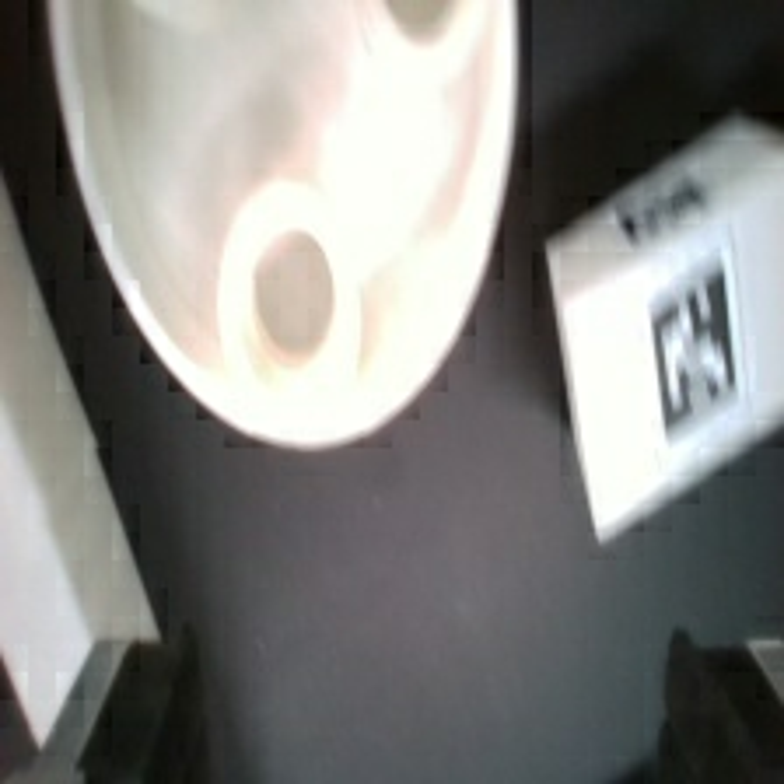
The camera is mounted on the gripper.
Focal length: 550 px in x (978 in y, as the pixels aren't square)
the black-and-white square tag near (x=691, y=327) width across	2 cm
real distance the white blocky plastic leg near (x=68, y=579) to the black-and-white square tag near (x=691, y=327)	16 cm
